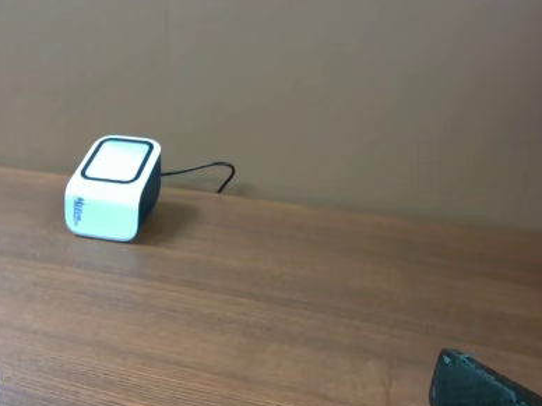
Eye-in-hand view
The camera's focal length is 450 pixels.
Operator: How far is point x=229, y=173 from where the picture was taken?
(A) 106.1 cm
(B) 172.2 cm
(C) 65.3 cm
Robot: (C)
Operator: What distance is point x=302, y=265 from the camera at?
(A) 49.8 cm
(B) 31.0 cm
(C) 19.2 cm
Robot: (A)
Operator: Range to point x=18, y=376?
(A) 66.3 cm
(B) 14.7 cm
(C) 140.6 cm
(D) 31.3 cm
Robot: (D)
Operator: In three-dimensional space, how far apart are point x=302, y=265 and point x=215, y=268?
(A) 20.4 cm
(B) 9.4 cm
Robot: (B)
Operator: What's the distance to point x=215, y=268 from the camera position?
(A) 77.1 cm
(B) 47.4 cm
Robot: (B)
Operator: Taking 30 cm as the threshold, is point x=425, y=89 beyond it from the camera?
(A) Yes
(B) No
Robot: (A)
